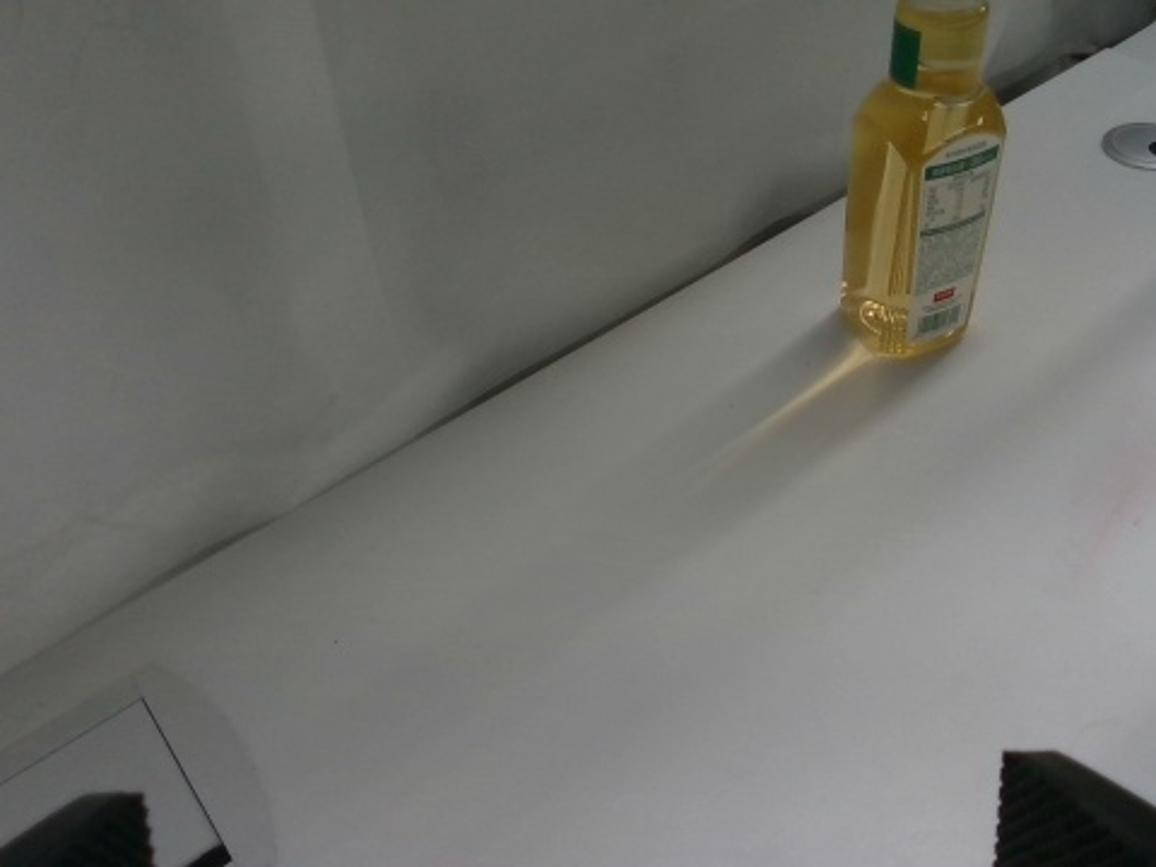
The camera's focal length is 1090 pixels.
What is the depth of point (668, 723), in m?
0.436
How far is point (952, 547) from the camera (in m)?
0.465
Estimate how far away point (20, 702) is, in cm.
47.5
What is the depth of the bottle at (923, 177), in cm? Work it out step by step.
True size: about 6.2 cm
Edges: (851, 171), (995, 183)
Size in the image = sqrt((995 - 851)^2 + (183 - 171)^2) = 144 px
Depth = focal length * true size / size in the image = 1090 * 6.2 / 144 = 46.9 cm
